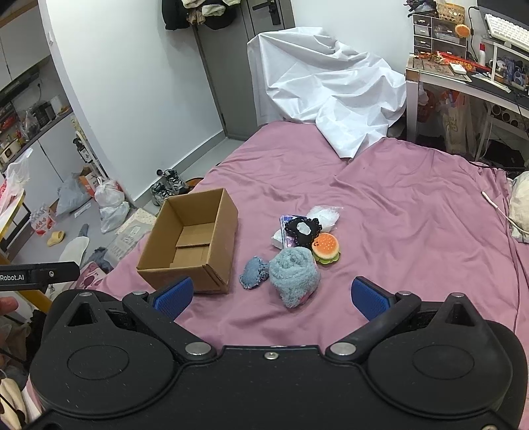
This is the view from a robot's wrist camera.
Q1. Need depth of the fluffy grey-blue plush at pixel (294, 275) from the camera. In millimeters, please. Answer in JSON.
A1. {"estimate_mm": 361}

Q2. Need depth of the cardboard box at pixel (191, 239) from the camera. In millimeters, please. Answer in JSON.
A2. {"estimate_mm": 543}

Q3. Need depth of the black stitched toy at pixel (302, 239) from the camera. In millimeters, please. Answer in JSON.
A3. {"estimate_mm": 424}

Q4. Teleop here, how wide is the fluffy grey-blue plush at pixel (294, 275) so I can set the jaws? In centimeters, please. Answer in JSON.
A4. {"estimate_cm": 7.1}

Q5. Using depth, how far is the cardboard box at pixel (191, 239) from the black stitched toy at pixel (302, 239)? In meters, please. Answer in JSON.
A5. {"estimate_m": 0.262}

